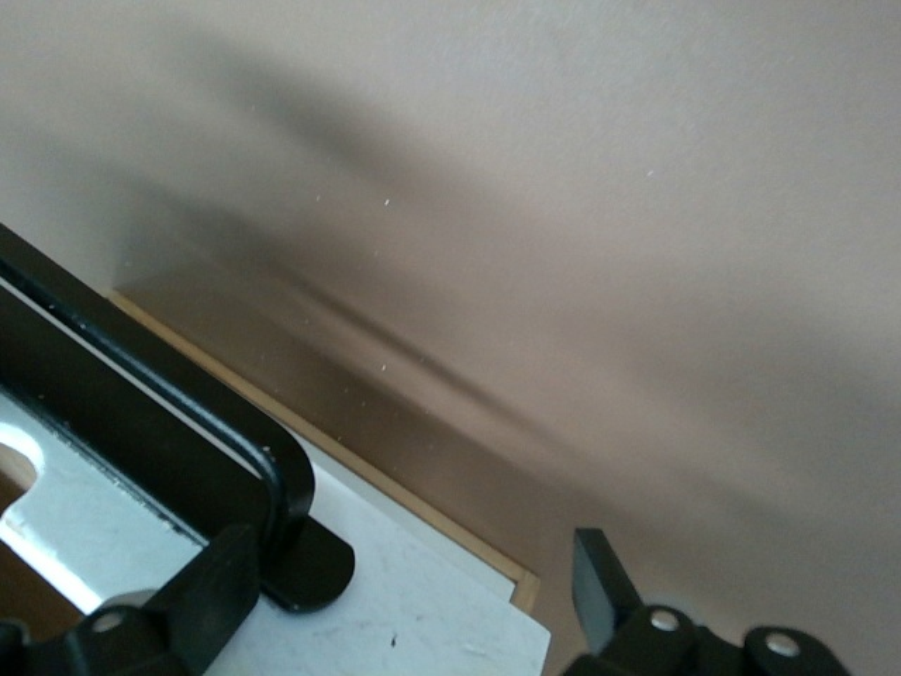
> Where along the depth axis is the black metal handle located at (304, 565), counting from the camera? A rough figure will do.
Around 15cm
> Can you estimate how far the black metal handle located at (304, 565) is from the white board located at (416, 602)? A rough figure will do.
Around 4cm
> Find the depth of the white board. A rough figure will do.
Around 16cm
